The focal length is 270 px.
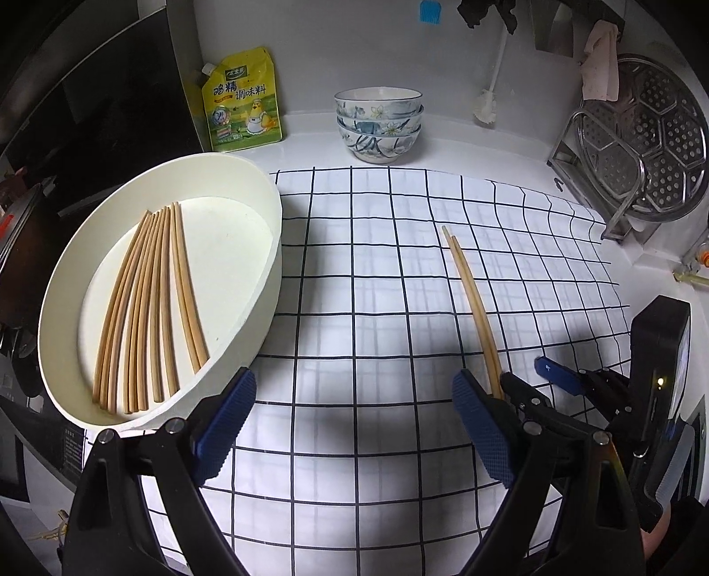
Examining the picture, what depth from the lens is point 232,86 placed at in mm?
303

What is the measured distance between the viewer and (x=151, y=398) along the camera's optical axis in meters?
0.16

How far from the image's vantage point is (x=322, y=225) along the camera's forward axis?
0.29 m

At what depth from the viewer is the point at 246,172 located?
0.23 meters

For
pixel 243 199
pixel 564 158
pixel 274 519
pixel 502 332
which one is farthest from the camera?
pixel 564 158

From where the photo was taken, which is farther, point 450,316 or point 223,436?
point 450,316

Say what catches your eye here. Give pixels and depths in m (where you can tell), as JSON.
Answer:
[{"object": "yellow-green seasoning pouch", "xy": [242, 102], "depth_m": 0.328}, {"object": "oval cream tray", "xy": [266, 284], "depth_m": 0.156}, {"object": "perforated steel steamer plate", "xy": [656, 138]}, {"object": "white dish brush", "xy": [488, 102], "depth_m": 0.335}, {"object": "metal rack", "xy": [594, 146]}]

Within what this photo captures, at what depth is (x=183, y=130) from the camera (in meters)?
0.30

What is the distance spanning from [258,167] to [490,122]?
412 mm

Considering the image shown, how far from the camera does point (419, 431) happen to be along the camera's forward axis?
0.19m

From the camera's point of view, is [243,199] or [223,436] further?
[243,199]

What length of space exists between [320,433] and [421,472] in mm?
83

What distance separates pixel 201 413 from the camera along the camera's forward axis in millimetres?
75

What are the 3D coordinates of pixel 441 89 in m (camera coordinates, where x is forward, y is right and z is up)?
(0.340, 0.146, 0.349)

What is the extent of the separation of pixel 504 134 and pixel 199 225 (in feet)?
1.74

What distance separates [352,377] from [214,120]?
0.44 m

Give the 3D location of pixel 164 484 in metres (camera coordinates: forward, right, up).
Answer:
(0.044, -0.048, -0.048)

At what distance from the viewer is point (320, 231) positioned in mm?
282
